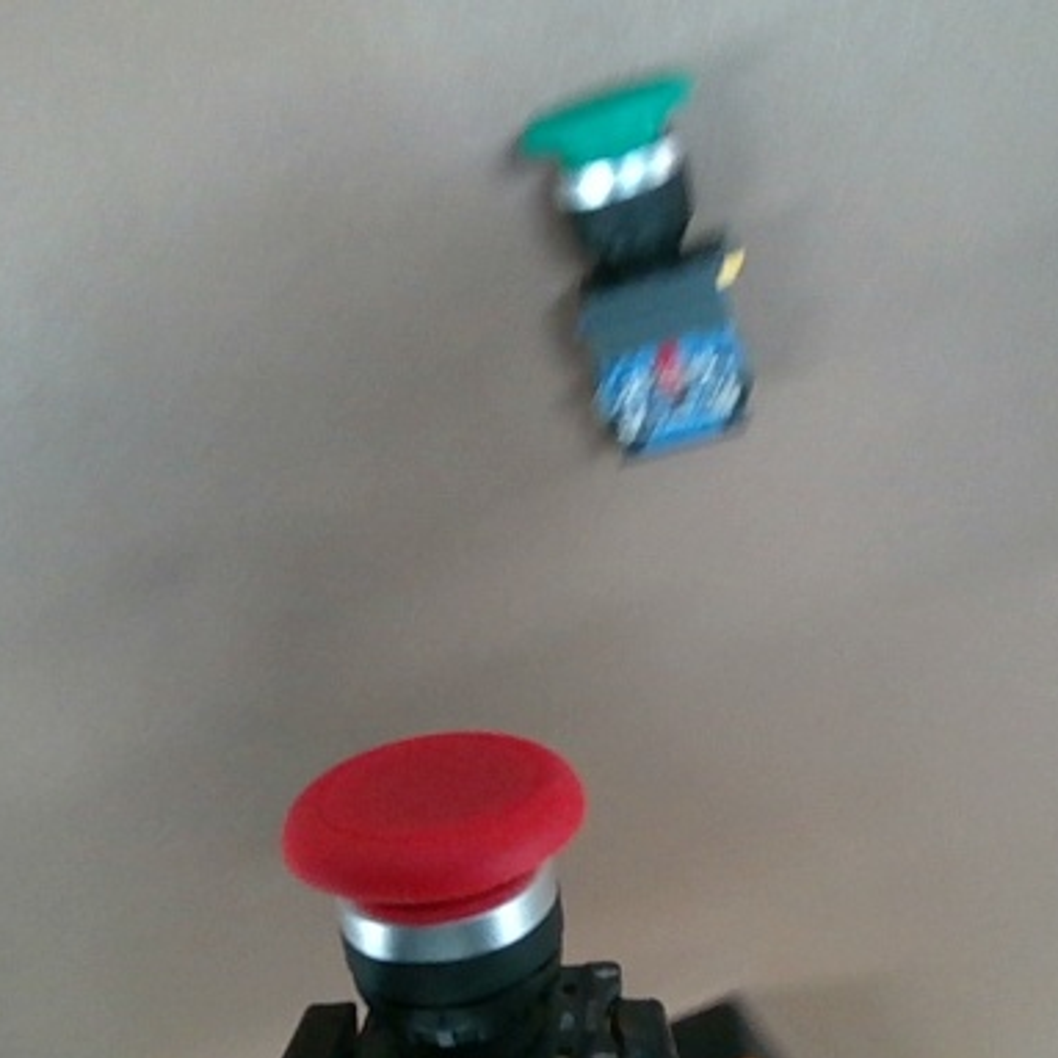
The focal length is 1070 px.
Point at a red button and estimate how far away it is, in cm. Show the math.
Position in the image: (426, 830)
Opposite edges: (285, 858), (580, 799)
Size in the image = sqrt((580 - 285)**2 + (858 - 799)**2) = 301 px
Physical size ~ 3.9 cm
Distance = focal length * physical size / size in the image = 1070 * 3.9 / 301 = 13.9 cm
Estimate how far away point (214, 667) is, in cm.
32.3
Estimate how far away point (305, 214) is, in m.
0.26
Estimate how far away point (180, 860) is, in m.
0.36
